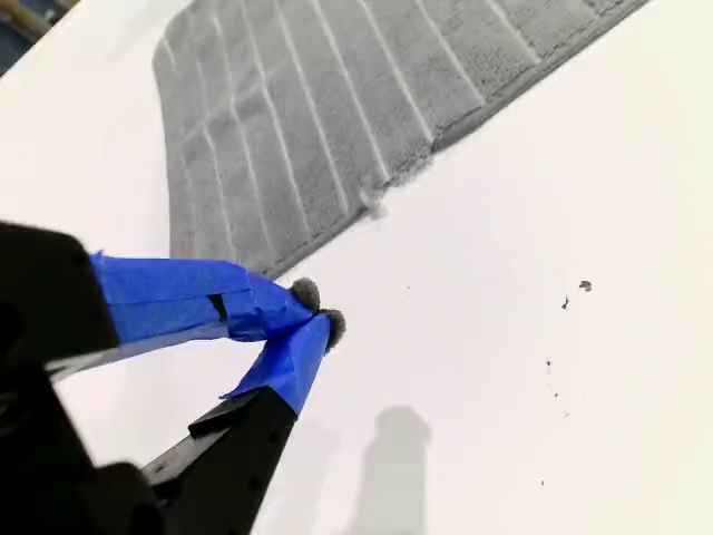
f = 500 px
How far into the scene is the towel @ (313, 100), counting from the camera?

0.270 m

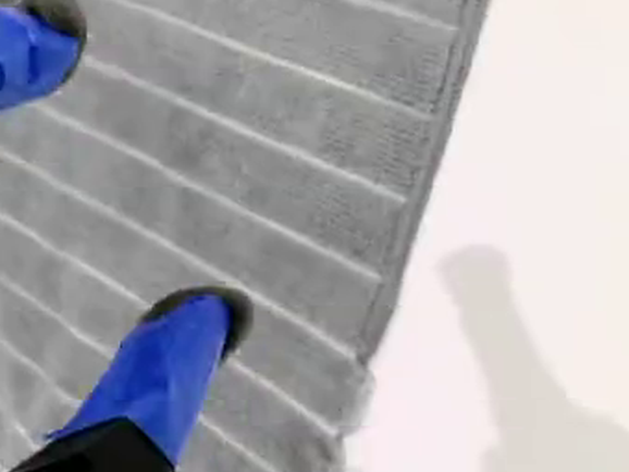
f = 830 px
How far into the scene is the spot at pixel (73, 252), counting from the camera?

0.327 m

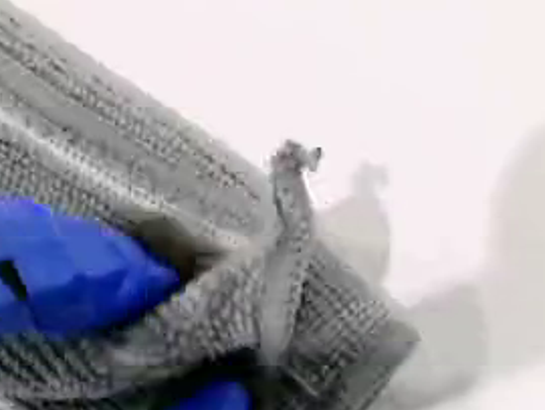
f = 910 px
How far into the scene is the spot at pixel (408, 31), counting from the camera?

0.152 m

